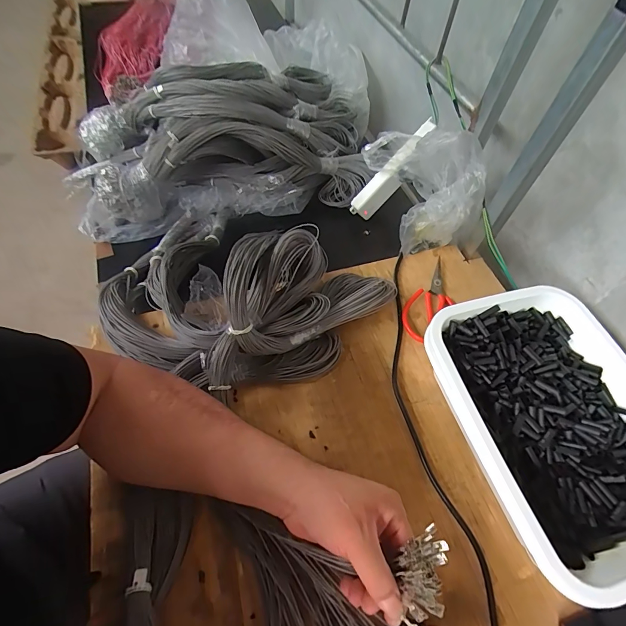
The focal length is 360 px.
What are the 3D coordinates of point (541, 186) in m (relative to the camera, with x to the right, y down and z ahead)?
(0.341, -0.189, 0.532)

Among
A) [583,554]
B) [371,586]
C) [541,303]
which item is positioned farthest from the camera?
[541,303]

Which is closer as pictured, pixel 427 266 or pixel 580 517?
pixel 580 517

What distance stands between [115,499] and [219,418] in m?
0.151

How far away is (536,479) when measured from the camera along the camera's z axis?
0.376m

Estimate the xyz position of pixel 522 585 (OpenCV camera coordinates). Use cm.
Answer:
(21.1, 27.3, 35.8)

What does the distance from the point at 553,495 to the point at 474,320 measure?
0.656 ft

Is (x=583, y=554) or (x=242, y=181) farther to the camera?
(x=242, y=181)

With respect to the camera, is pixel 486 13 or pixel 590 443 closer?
pixel 590 443

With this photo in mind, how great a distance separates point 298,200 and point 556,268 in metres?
0.456

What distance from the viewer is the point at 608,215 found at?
45.2cm

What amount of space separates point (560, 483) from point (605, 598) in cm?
10.8

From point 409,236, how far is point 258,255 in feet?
0.853

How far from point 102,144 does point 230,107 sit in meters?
0.269

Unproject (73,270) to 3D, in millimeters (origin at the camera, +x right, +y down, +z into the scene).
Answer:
(-922, -162, 1371)

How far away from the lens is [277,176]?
2.116 feet

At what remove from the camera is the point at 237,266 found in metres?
0.405

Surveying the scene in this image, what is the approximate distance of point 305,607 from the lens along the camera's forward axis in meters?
0.338

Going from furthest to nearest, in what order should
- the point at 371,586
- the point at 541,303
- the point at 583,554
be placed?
the point at 541,303 → the point at 583,554 → the point at 371,586

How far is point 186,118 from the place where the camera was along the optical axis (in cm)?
59.5

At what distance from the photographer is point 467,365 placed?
1.319ft

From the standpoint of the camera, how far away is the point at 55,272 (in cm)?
139.3

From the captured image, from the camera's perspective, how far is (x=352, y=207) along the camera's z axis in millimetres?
680
